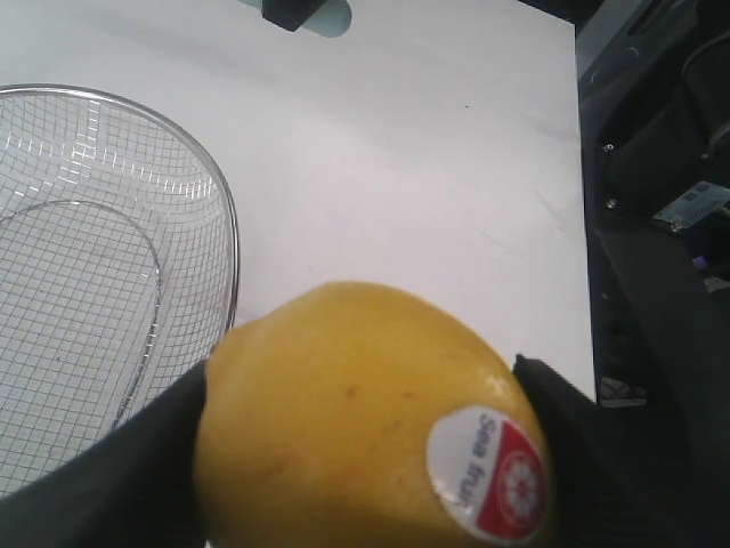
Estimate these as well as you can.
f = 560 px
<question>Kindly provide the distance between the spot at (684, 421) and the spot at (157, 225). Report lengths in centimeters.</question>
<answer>It's about 41.7 centimeters.</answer>
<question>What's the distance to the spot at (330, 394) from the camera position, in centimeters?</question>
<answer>I'd estimate 8.0 centimeters.</answer>
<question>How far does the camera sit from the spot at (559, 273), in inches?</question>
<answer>About 18.9 inches from the camera.</answer>
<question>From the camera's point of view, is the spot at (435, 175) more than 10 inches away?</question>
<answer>Yes</answer>
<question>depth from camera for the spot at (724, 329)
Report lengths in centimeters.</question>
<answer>Looks like 49.5 centimeters.</answer>
